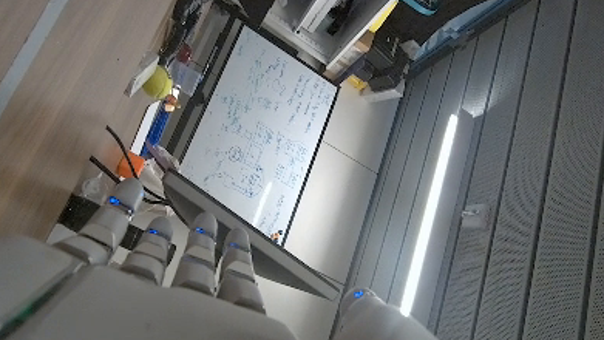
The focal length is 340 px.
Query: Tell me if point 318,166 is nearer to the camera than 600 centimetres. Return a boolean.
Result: true
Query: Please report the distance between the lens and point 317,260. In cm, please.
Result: The camera is 259.4 centimetres from point 317,260.
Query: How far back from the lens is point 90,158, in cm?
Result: Looks like 45.9 centimetres.
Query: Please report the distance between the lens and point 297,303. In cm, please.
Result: That's 244.1 centimetres.
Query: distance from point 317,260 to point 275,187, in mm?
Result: The distance is about 703 millimetres.
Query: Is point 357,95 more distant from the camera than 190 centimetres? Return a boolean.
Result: true
